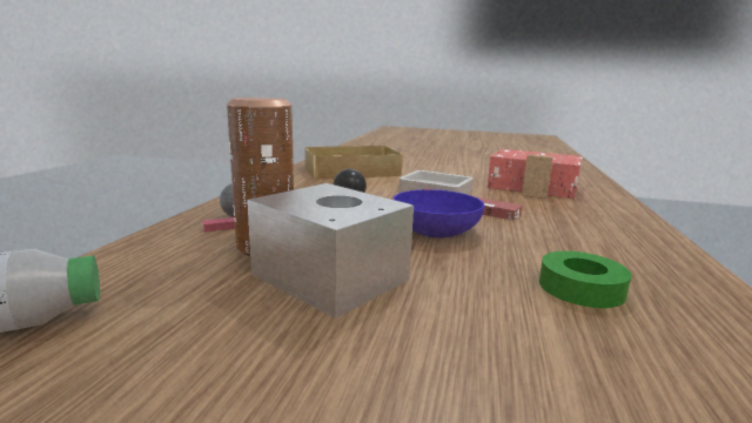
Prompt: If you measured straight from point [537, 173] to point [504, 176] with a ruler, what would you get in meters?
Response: 0.05

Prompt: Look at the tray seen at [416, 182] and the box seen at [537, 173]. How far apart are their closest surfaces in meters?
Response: 0.07

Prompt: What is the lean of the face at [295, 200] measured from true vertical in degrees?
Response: 90

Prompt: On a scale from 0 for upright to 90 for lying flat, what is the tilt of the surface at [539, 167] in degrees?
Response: 0

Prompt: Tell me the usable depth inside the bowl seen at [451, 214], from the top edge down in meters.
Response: 0.03

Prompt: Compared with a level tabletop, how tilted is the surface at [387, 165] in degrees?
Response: 90

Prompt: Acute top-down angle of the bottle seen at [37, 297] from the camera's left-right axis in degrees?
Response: 27

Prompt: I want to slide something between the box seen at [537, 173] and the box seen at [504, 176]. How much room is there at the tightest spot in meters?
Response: 0.01

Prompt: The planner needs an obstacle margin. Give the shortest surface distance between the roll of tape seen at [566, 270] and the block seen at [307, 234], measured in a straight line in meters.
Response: 0.10

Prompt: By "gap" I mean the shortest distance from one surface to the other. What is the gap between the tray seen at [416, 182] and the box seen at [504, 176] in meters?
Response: 0.03

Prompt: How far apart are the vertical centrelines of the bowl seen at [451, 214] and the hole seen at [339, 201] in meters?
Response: 0.15

